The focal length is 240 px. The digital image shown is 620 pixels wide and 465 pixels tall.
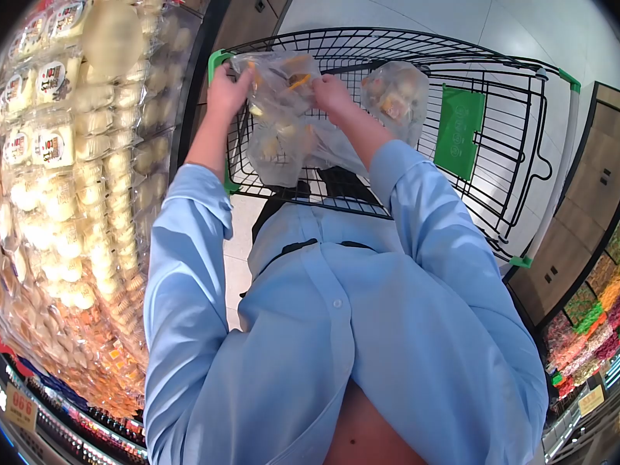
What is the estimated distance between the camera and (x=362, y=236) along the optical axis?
0.40m

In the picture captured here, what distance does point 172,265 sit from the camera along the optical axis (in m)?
0.23

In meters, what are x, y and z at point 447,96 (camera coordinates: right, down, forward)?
(0.408, -0.414, 0.541)

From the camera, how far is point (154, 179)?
1.721ft

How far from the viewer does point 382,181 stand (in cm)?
33.0

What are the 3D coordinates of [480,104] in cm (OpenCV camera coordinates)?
(45.0, -34.8, 44.9)

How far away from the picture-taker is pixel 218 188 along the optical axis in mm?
311

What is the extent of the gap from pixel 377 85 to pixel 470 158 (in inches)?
14.18

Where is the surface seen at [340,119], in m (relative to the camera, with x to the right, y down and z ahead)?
(0.052, -0.200, 0.386)

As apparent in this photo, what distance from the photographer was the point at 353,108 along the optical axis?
1.195 feet

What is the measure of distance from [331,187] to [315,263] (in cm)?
97.2

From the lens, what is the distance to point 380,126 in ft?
1.17

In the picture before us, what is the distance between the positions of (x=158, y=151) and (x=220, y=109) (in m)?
0.28

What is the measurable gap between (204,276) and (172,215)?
3.56 inches

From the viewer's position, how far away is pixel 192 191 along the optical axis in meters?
0.28

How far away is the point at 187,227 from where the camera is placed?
0.26 m
